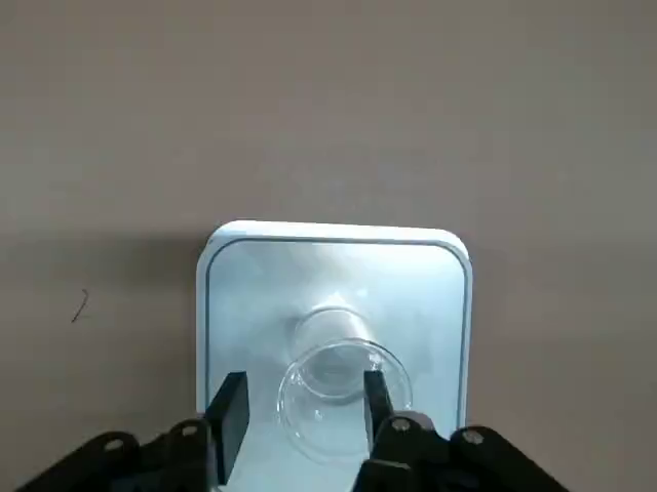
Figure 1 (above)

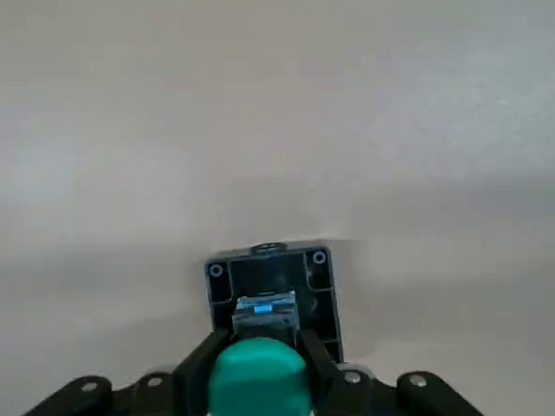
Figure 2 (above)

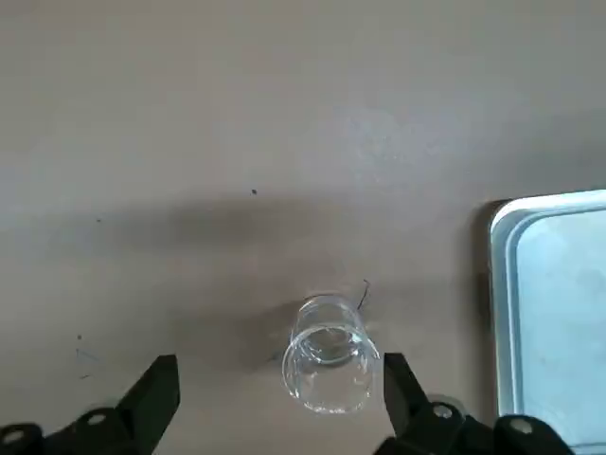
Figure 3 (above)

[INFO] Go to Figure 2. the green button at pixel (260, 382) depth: 113 mm
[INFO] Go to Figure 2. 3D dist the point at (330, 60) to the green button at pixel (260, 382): 189 mm
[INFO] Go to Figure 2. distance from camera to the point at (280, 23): 228 mm
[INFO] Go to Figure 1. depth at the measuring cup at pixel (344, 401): 206 mm
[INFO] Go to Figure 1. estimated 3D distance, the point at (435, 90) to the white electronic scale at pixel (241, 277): 157 mm
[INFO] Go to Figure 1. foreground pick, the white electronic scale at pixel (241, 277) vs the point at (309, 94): the white electronic scale at pixel (241, 277)
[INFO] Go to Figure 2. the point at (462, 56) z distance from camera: 222 mm
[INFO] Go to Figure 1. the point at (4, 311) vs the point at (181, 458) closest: the point at (181, 458)
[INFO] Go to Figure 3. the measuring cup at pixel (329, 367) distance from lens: 246 mm
